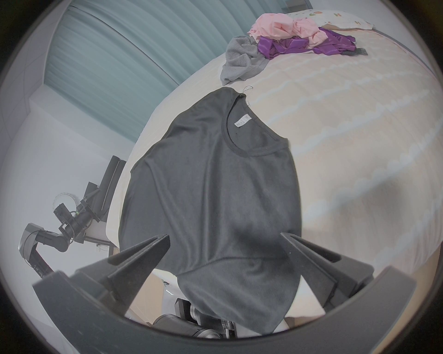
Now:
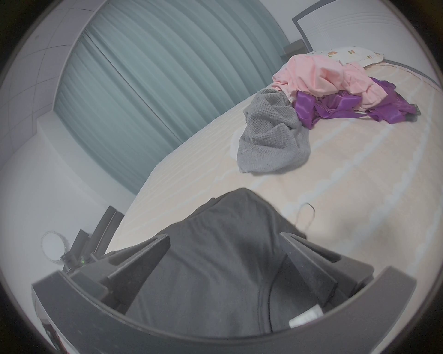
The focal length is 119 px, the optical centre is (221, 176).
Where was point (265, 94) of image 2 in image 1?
[236, 38]
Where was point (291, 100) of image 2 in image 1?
[257, 42]
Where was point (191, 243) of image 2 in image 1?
[190, 118]
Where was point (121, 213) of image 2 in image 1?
[123, 161]
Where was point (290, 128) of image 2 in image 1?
[251, 57]
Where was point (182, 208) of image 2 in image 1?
hidden
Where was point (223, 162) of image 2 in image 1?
[213, 83]
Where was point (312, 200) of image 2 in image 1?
[253, 85]
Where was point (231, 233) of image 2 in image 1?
[212, 104]
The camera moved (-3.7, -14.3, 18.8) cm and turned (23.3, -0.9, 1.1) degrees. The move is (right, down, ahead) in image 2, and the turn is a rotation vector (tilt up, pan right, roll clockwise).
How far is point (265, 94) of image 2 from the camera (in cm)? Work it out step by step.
Match in image 1: (236, 38)
Lens distortion: too large to triangulate
Depth by eye ≈ 18.4 cm
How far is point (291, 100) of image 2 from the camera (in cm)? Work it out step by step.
Match in image 1: (257, 42)
Lens distortion: too large to triangulate
Depth by eye ≈ 20.9 cm
